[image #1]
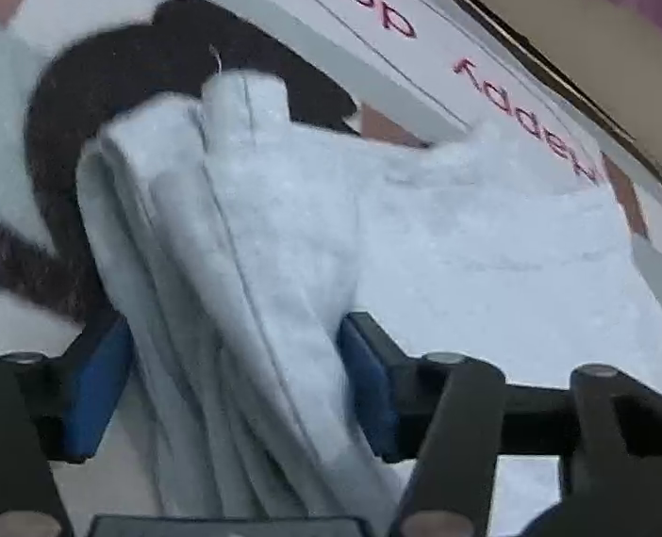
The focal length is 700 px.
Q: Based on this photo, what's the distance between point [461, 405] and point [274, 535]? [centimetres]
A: around 3.8 centimetres
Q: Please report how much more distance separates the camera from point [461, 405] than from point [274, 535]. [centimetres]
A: around 2.9 centimetres
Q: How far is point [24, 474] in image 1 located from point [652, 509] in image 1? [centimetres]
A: around 6.7 centimetres
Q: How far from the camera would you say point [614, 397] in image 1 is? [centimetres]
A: around 9.7 centimetres
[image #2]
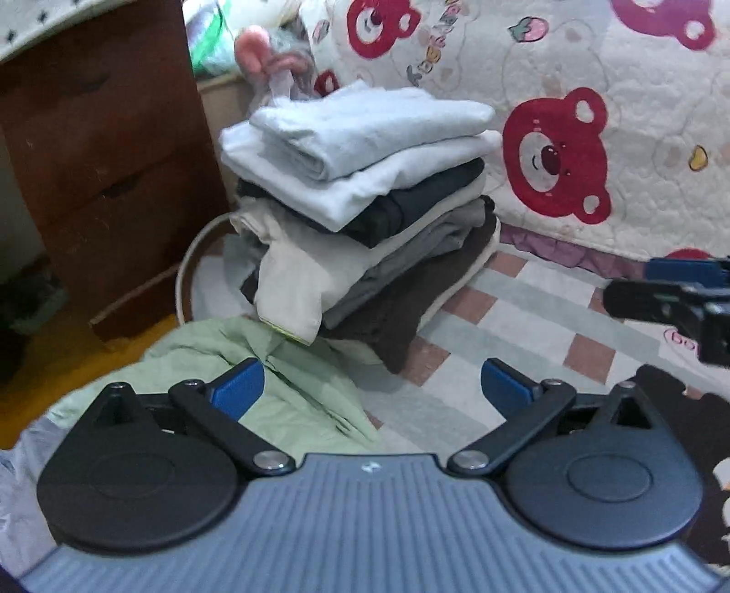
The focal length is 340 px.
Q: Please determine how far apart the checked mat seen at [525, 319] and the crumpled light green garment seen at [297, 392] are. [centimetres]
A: around 30.9 centimetres
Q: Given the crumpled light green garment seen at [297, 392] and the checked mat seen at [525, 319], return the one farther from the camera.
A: the checked mat
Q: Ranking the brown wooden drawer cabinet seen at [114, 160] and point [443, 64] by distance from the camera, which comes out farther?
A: point [443, 64]
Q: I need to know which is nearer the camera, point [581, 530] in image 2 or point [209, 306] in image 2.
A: point [581, 530] in image 2
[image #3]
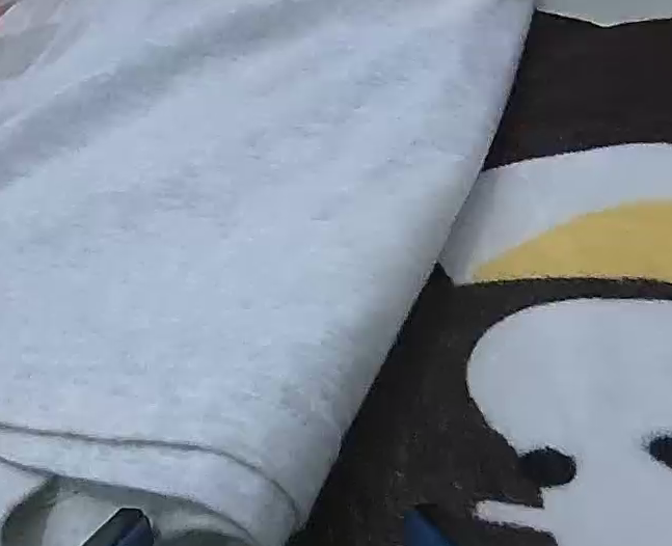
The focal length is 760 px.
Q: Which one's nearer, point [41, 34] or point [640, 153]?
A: point [640, 153]
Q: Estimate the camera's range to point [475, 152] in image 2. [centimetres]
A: around 36.0 centimetres
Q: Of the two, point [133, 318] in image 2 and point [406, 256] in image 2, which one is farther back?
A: point [133, 318] in image 2
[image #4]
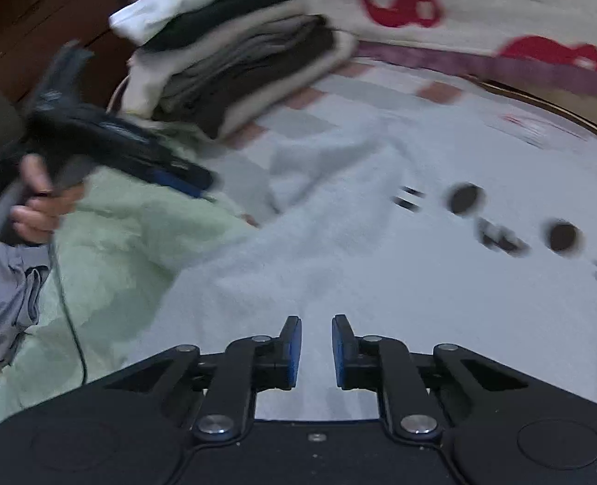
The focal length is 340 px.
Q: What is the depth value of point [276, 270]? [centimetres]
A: around 37.0 centimetres
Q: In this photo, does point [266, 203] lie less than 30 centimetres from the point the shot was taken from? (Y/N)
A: N
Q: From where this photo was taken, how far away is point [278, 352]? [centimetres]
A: around 9.7 centimetres
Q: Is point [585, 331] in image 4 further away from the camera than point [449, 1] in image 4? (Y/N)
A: N
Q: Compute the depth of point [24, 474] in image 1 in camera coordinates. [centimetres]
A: around 7.2 centimetres
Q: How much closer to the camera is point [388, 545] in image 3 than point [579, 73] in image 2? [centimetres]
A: 23.4 centimetres
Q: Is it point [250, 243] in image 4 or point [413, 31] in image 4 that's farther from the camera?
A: point [413, 31] in image 4
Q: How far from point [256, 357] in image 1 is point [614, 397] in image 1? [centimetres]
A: around 6.6 centimetres
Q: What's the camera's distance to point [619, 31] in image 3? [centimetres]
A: around 26.3 centimetres
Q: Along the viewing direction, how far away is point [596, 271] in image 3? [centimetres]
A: around 19.3 centimetres
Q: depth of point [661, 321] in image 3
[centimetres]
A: around 17.7 centimetres
